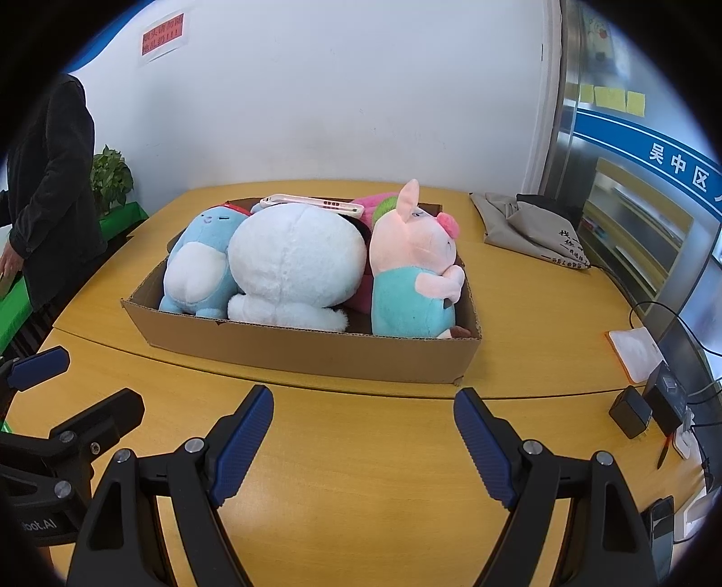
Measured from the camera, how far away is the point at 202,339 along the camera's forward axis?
0.935 feet

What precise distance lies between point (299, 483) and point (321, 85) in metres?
0.98

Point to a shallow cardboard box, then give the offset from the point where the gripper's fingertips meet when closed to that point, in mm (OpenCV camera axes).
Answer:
(312, 350), offset (-53, 1, 148)

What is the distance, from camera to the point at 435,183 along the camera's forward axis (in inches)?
34.18

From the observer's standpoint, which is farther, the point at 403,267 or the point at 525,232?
the point at 525,232

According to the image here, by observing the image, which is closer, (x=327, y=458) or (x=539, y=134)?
(x=327, y=458)

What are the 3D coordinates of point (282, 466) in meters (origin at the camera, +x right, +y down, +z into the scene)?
(-0.079, 0.149, 0.234)

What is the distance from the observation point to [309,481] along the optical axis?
22.6cm

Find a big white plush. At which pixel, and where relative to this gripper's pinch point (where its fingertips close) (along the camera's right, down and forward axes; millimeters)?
(293, 267), offset (-69, -81, 134)

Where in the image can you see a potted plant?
(110, 176)

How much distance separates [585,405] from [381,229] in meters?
0.36

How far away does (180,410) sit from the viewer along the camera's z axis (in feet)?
0.86

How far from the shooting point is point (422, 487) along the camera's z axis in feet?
0.73

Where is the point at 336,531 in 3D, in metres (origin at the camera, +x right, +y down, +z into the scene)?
(-0.023, 0.193, 0.190)

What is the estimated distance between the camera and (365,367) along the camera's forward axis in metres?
0.29

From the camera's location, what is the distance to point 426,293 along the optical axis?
0.26 meters

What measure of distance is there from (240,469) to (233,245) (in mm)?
263

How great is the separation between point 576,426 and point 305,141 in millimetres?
1017

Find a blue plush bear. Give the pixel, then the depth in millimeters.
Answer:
(194,270), 307 millimeters

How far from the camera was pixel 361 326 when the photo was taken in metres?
0.37

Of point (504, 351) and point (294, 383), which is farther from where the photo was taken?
point (504, 351)

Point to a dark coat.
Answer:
[49, 190]

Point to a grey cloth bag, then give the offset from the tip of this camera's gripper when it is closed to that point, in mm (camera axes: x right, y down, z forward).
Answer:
(533, 230), offset (410, -236, 432)
